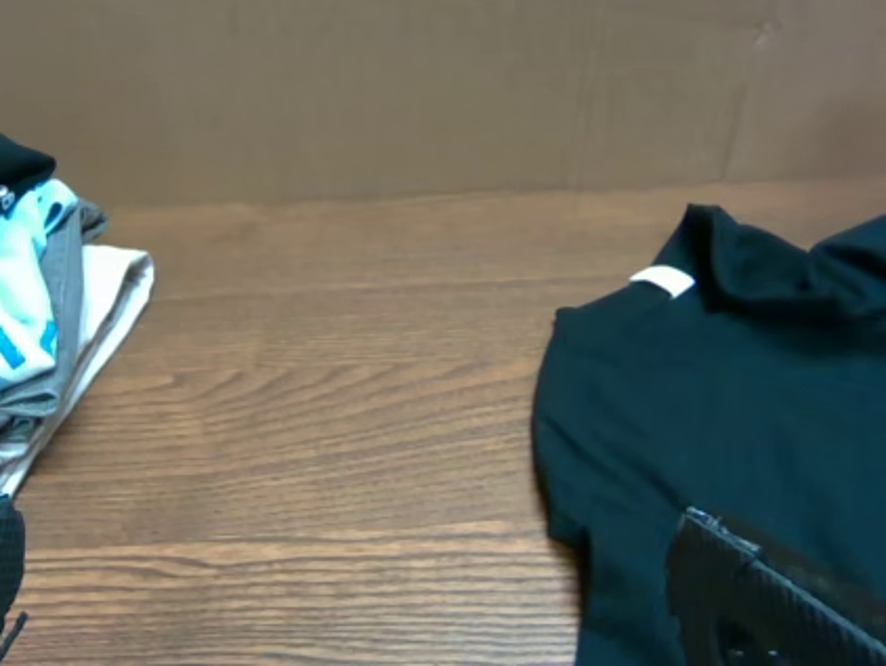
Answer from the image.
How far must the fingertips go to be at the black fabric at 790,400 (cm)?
35.2
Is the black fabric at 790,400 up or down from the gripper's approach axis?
down
